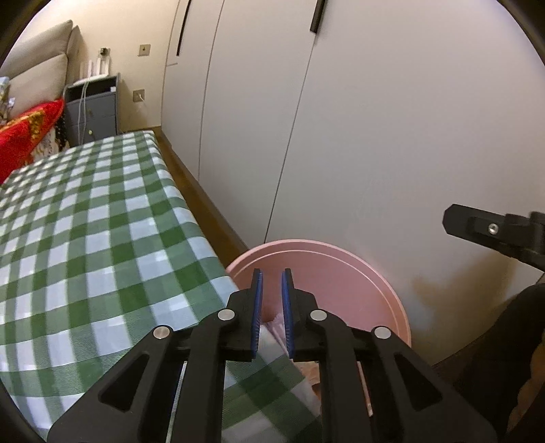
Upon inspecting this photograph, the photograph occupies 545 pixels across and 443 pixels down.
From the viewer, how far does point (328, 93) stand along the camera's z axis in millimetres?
262

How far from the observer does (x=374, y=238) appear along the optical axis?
0.275 meters

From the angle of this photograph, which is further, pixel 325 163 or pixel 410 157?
pixel 325 163

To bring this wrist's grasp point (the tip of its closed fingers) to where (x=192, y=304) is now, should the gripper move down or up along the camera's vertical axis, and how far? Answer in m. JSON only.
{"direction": "down", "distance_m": 0.034}

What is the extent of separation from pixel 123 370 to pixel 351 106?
328 mm

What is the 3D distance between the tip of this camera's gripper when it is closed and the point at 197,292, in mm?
80

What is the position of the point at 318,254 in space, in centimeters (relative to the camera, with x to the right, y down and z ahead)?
(6.8, 4.9, 30.8)

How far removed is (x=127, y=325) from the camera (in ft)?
0.405

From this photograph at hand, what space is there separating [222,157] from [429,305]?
59.8 centimetres

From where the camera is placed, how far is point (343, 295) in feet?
1.024

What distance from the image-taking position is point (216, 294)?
0.553 ft

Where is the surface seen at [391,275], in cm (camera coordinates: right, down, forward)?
(17.1, 7.6, 26.2)

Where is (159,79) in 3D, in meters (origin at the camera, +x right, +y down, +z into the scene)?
(-0.796, -1.001, 1.051)

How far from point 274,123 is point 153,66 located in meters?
1.338

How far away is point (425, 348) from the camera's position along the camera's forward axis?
0.721 feet

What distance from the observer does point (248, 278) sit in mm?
273

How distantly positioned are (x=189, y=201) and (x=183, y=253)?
0.635m

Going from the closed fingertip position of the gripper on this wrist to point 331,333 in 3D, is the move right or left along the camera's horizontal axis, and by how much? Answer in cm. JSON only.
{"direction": "right", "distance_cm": 2.1}

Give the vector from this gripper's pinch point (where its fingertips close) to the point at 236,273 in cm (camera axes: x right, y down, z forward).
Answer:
(-4.4, 2.7, 11.7)

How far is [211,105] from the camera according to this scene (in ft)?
1.846

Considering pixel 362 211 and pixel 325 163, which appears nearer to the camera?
pixel 362 211

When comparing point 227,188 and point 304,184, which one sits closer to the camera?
point 304,184

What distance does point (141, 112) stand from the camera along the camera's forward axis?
1.125m

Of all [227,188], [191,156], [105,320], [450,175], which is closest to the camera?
[105,320]

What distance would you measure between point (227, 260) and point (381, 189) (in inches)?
18.51

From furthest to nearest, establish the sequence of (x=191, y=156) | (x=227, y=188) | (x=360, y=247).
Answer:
(x=191, y=156), (x=227, y=188), (x=360, y=247)

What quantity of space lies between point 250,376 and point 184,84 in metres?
1.027
